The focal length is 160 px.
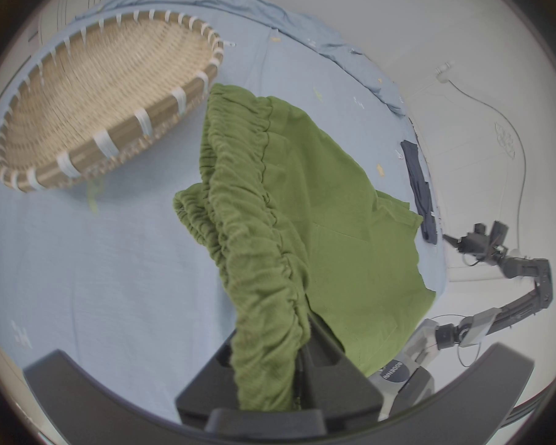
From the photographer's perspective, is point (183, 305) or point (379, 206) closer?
point (183, 305)

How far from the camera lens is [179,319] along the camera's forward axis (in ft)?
0.38

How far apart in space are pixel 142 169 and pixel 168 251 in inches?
3.31

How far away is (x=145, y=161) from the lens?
0.12 meters

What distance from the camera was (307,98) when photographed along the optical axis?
0.866ft

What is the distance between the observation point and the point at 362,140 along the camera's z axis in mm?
328

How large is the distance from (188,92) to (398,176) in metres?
0.53

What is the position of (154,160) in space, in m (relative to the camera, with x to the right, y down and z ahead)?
(-0.122, -0.062, 0.128)

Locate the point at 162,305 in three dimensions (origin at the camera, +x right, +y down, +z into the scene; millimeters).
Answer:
(-102, 73, 111)

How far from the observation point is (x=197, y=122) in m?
0.15

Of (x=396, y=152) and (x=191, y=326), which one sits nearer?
(x=191, y=326)

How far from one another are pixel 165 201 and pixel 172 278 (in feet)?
0.23

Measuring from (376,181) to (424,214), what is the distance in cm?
33.4

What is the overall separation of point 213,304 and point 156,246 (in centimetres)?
7.4

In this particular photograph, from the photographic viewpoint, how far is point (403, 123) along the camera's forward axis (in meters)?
0.66

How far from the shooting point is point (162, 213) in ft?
0.41

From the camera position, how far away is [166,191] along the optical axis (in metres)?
0.13

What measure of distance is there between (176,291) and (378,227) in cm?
26.1

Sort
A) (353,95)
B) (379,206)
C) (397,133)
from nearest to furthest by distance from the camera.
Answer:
(379,206) → (353,95) → (397,133)

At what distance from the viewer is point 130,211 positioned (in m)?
0.11

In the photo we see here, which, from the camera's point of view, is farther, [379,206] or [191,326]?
[379,206]

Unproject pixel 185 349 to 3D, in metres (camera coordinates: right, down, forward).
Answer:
(-0.086, 0.118, 0.110)

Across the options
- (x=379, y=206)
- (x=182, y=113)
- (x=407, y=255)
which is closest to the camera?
(x=182, y=113)
